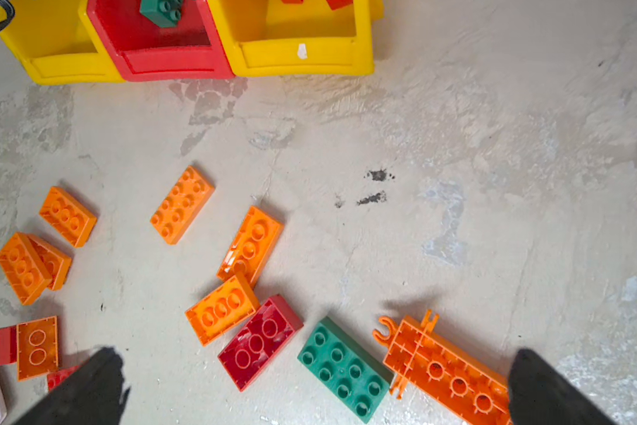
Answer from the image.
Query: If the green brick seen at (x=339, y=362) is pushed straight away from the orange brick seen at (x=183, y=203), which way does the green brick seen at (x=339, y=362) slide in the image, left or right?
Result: Right.
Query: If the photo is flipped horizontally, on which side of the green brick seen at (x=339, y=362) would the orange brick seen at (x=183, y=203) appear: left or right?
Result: Right.
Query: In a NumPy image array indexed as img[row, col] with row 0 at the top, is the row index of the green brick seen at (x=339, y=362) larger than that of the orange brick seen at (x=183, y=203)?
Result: Yes.
